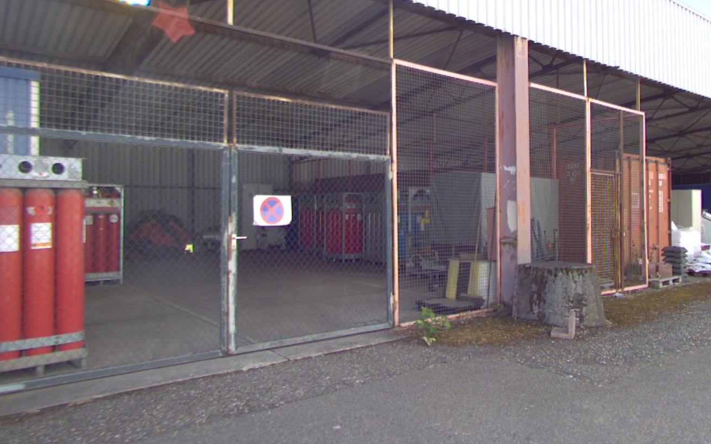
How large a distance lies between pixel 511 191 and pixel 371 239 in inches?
281

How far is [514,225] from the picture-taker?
778 cm

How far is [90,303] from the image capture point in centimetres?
877

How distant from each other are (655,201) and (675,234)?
114 centimetres

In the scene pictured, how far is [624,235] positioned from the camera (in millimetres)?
10522

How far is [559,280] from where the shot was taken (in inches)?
263

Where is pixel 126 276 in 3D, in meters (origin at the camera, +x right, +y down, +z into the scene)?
(-4.96, 1.13, 12.27)

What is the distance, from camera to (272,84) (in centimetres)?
1477

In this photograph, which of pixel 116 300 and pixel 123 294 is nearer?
pixel 116 300

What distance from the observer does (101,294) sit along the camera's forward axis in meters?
9.63

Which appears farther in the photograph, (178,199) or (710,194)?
(178,199)

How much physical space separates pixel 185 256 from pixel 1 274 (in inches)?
502

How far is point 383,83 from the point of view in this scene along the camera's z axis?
15167 millimetres

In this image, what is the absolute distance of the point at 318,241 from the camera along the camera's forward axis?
1796 cm

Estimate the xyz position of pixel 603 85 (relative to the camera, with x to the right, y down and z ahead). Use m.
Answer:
(7.75, -4.10, 16.21)

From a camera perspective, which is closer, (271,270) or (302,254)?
(271,270)

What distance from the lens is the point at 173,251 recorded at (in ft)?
56.2

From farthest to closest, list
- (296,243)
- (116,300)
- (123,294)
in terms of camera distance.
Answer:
(296,243) → (123,294) → (116,300)

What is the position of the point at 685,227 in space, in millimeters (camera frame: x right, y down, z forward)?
(7920, 134, 12484)

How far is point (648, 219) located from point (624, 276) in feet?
4.40

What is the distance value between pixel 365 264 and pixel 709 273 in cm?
807

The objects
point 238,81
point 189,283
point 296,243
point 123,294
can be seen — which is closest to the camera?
point 123,294

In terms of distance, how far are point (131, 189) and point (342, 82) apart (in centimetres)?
816
